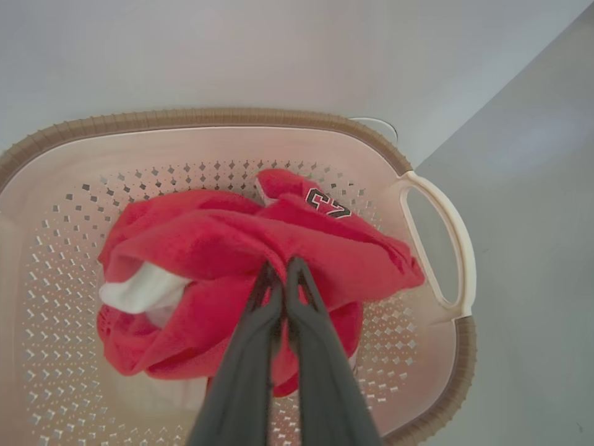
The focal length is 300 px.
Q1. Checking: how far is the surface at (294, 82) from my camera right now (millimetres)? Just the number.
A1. 200

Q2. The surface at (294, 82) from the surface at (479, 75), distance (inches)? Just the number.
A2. 6

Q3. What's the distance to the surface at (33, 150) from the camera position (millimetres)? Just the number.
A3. 177

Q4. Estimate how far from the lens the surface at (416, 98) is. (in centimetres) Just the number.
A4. 24

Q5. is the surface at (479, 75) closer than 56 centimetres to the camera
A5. yes

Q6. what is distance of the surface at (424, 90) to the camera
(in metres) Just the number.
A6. 0.23

